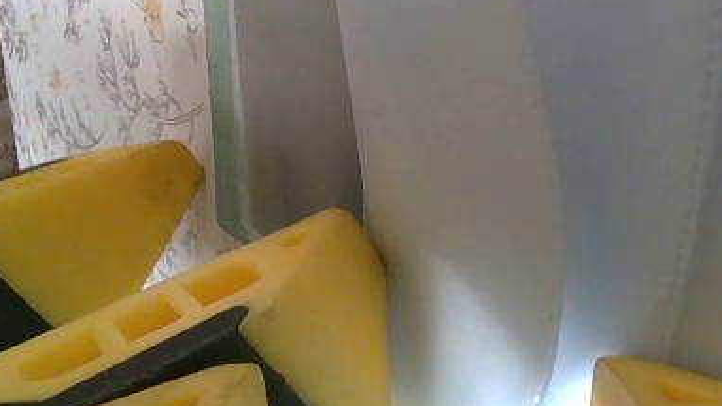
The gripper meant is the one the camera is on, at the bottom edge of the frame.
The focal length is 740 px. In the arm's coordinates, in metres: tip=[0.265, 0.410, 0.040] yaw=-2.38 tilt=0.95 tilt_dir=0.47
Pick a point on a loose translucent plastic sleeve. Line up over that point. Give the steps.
Loose translucent plastic sleeve: at (454, 284)
Going straight down, the gripper lands at: (539, 345)
Gap right in the image ~ -0.016 m
Gap up in the image ~ 0.004 m
Image right, in the arm's axes = (cos(yaw), sin(yaw)) = (cos(-2.38), sin(-2.38)) = (-0.724, -0.690)
Image up, in the arm's axes = (-sin(yaw), cos(yaw)) = (0.690, -0.724)
Move = gap right * image right + gap up * image up = -0.016 * (-0.724, -0.690) + 0.004 * (0.690, -0.724) = (0.014, 0.008) m
New position = tip + move = (0.265, 0.410) + (0.014, 0.008) = (0.279, 0.418) m
Length of the move = sqrt(0.014**2 + 0.008**2) = 0.016 m
Lined up before the move (within 0.02 m)? 0.016 < 0.02, so yes
